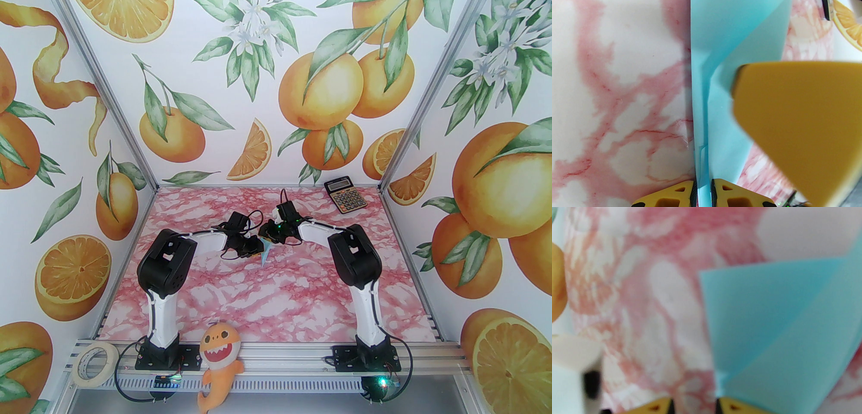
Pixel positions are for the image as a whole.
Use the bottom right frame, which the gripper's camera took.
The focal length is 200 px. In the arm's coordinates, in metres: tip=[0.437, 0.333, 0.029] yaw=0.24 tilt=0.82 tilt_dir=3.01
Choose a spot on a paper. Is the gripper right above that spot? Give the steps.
Paper: at (779, 314)
Spot straight below the gripper: (728, 392)
Gap right in the picture ≈ 0.025 m
Gap up in the picture ≈ 0.048 m
Picture right, in the arm's axes = (cos(yaw), sin(yaw)) = (cos(0.24), sin(0.24)) = (0.971, 0.238)
Picture up, in the arm's axes = (-sin(yaw), cos(yaw)) = (-0.238, 0.971)
Move = gap right × picture right + gap up × picture up = 0.025 × (0.971, 0.238) + 0.048 × (-0.238, 0.971) = (0.013, 0.053) m
New position = tip + move = (0.437, 0.333) + (0.013, 0.053) = (0.450, 0.386) m
Length of the move = √(0.013² + 0.053²) = 0.055 m
Lined up (within 0.02 m)? 0.055 ≥ 0.02, so no
